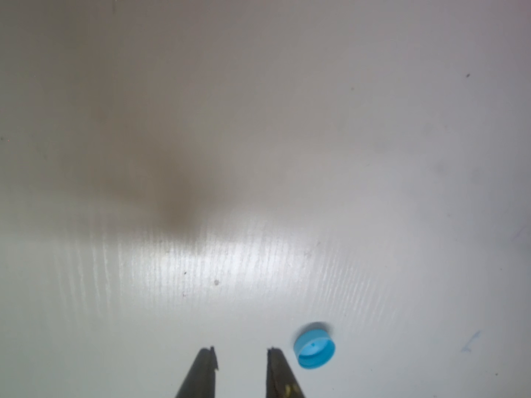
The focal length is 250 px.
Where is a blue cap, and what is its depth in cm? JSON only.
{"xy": [314, 347], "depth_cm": 16.4}
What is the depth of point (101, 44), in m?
0.082
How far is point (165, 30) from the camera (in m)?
0.084
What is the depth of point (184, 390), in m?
0.072
